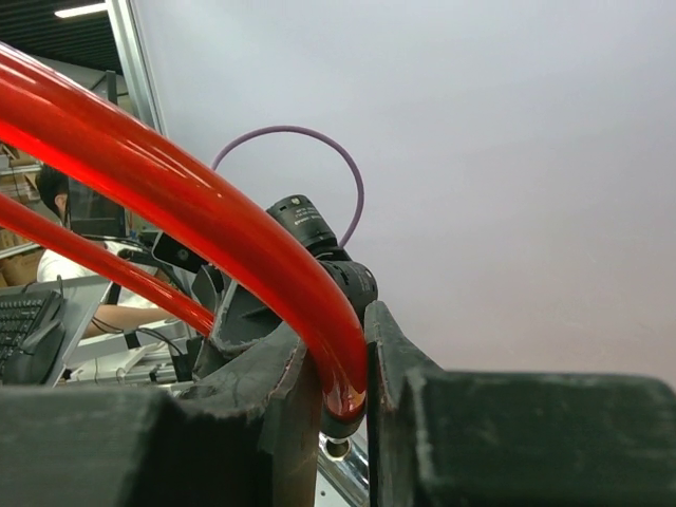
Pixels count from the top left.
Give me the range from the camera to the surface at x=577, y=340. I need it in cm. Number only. 74.3
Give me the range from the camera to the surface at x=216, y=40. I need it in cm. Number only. 69.2
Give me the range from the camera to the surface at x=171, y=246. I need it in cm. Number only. 33.4
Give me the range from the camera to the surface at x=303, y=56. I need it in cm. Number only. 68.3
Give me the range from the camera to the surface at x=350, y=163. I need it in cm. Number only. 70.5
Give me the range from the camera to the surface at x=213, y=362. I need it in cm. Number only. 22.9
